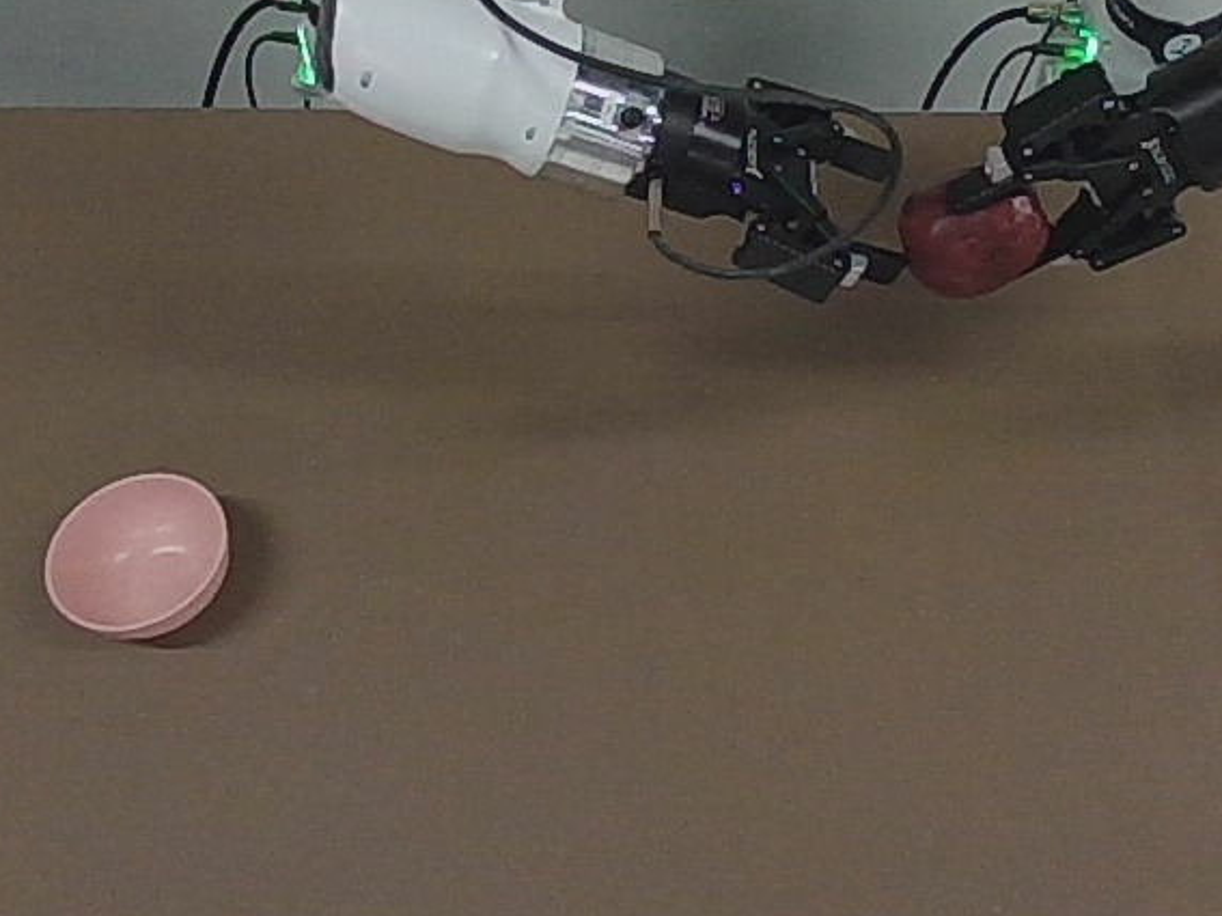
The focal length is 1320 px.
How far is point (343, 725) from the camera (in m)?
0.89
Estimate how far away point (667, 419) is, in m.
1.04
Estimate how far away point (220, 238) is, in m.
1.14
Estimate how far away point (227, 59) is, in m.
1.47
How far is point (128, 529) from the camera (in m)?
0.95
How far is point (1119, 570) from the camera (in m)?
0.97
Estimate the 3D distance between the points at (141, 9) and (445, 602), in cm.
137.5
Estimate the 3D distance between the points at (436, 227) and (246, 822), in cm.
51.1
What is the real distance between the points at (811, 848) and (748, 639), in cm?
14.8
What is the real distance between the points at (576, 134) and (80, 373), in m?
0.58
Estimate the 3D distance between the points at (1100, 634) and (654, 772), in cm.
32.7
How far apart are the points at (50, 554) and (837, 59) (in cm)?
142.2
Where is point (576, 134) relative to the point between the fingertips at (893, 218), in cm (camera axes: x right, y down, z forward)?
-17.9, -3.4, -10.3
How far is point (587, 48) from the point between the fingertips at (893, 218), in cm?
21.6
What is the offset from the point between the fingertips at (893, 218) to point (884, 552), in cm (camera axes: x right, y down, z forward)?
1.3, 22.8, 17.1
